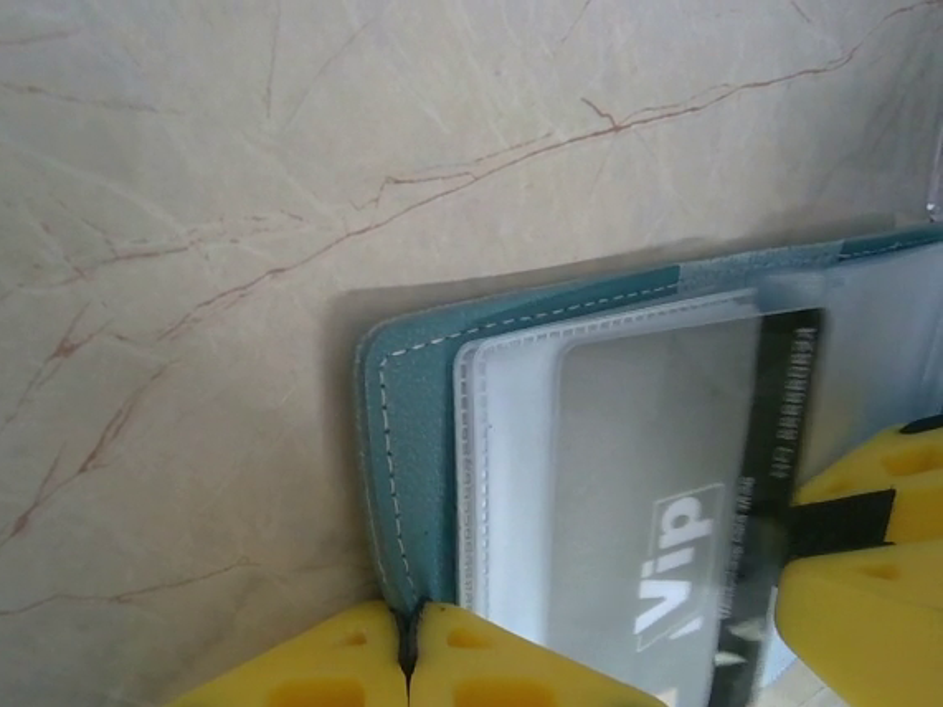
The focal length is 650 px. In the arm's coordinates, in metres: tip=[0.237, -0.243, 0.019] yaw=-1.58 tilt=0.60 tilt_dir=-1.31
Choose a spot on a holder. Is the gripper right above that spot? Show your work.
Holder: pixel (412, 397)
Going straight down, the gripper lands at: (394, 628)
Gap right in the picture ≈ 0.000 m
Gap up in the picture ≈ 0.038 m
Picture right, in the arm's axes = (cos(yaw), sin(yaw)) = (cos(-1.58), sin(-1.58)) = (-0.009, -1.000)
Picture up, in the arm's axes = (-sin(yaw), cos(yaw)) = (1.000, -0.009)
Move = gap right × picture right + gap up × picture up = 0.000 × (-0.009, -1.000) + 0.038 × (1.000, -0.009) = (0.038, 0.000) m
Target = tip + move = (0.237, -0.243) + (0.038, 0.000) = (0.275, -0.243) m
Distance to move = √(0.038² + 0.000²) = 0.038 m
Lined up (within 0.02 m)? 0.038 ≥ 0.02, so no
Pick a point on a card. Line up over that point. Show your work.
Card: pixel (663, 479)
Going straight down, the gripper lands at: (394, 628)
Gap right in the picture ≈ 0.044 m
Gap up in the picture ≈ 0.017 m
Picture right, in the arm's axes = (cos(yaw), sin(yaw)) = (cos(-1.58), sin(-1.58)) = (-0.009, -1.000)
Picture up, in the arm's axes = (-sin(yaw), cos(yaw)) = (1.000, -0.009)
Move = gap right × picture right + gap up × picture up = 0.044 × (-0.009, -1.000) + 0.017 × (1.000, -0.009) = (0.017, -0.044) m
Target = tip + move = (0.237, -0.243) + (0.017, -0.044) = (0.254, -0.287) m
Distance to move = √(0.017² + (-0.044)²) = 0.047 m
Lined up to begin with (within 0.02 m)? 0.047 ≥ 0.02, so no
